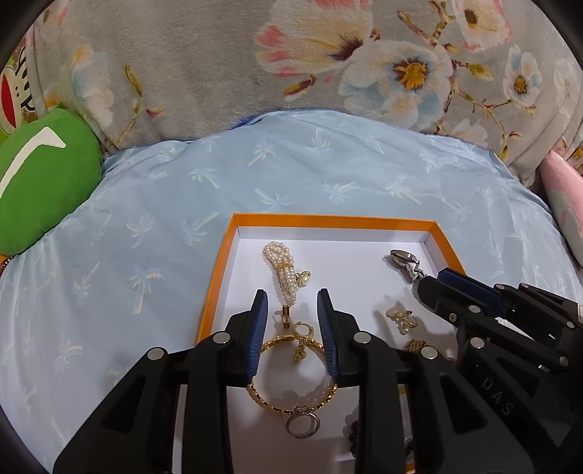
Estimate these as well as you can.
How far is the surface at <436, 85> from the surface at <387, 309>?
Somewhere around 40 cm.
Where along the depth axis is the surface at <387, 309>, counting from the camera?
Around 16 cm.
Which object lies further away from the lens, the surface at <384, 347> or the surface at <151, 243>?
The surface at <151, 243> is further away.
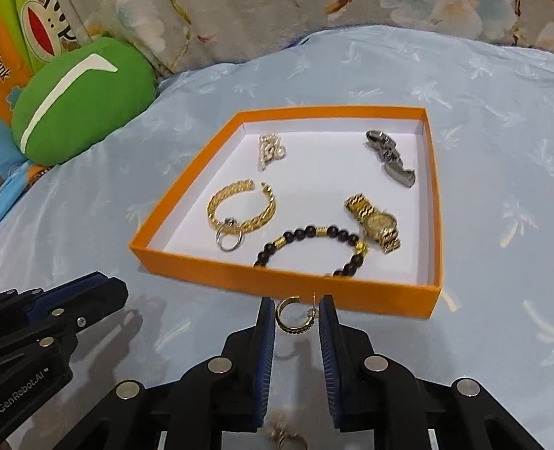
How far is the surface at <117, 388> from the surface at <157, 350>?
Somewhere around 12 cm.
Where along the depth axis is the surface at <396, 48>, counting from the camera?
Around 36 cm.
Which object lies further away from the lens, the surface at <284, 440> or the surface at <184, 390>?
The surface at <284, 440> is further away.
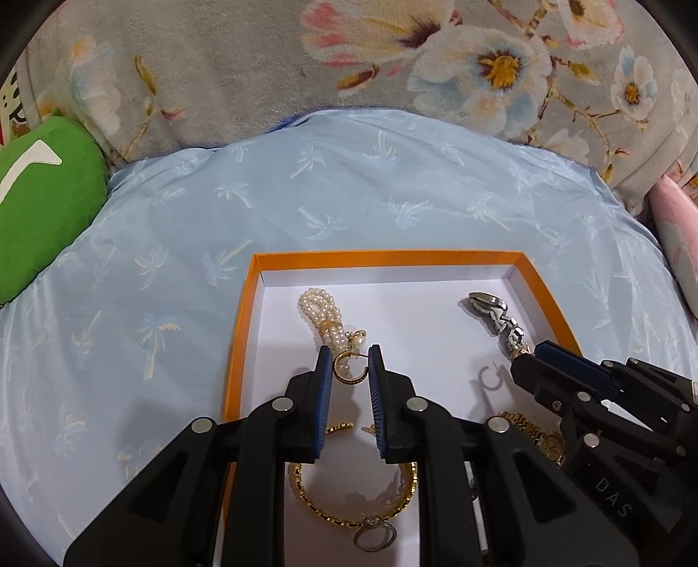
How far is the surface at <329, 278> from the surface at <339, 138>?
Somewhere around 20 cm.
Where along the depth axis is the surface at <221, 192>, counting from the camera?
Around 24 cm.
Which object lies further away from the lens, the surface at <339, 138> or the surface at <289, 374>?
The surface at <339, 138> is further away.
